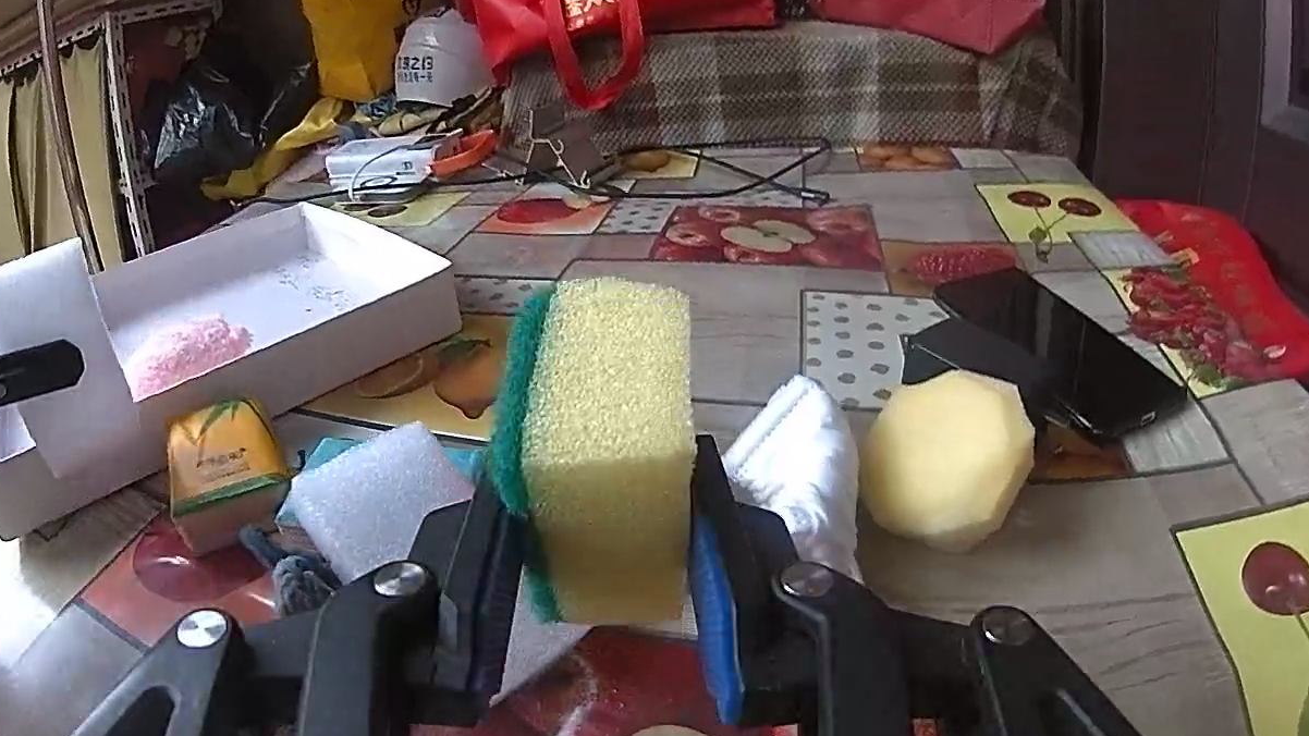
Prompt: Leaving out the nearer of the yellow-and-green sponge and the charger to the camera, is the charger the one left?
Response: yes

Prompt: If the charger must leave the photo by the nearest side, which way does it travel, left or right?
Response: left

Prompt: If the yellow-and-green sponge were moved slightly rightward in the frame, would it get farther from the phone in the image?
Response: no

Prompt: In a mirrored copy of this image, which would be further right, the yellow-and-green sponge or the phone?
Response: the yellow-and-green sponge

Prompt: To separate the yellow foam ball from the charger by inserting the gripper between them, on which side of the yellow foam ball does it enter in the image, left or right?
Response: left

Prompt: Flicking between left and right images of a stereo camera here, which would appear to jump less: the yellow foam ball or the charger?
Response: the charger

